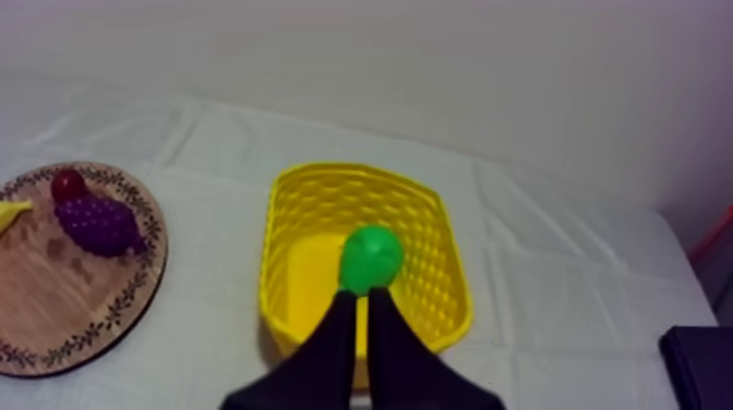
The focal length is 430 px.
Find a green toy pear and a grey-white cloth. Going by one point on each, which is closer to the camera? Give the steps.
Green toy pear: at (372, 256), depth ~ 42.0 cm
Grey-white cloth: at (207, 142), depth ~ 56.3 cm
Comparison: 42.0 < 56.3
Closer to the camera: green toy pear
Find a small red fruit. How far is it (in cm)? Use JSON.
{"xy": [69, 183], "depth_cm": 40.0}
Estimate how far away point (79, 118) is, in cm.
52.9
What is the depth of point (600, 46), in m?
0.563
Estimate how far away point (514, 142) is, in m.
0.679
